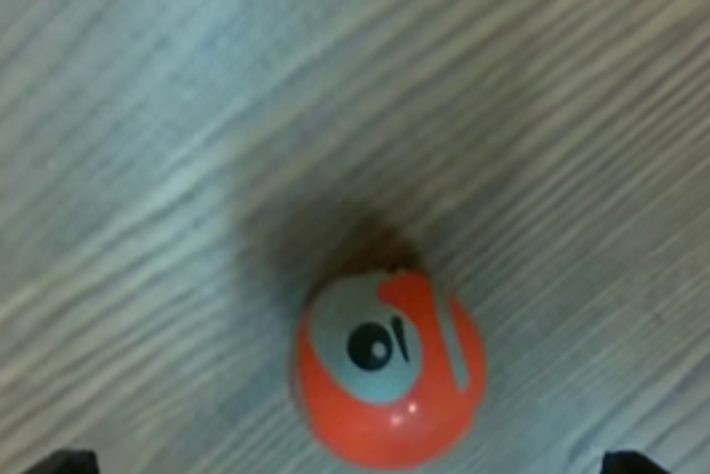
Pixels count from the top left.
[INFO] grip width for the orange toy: 5.4 centimetres
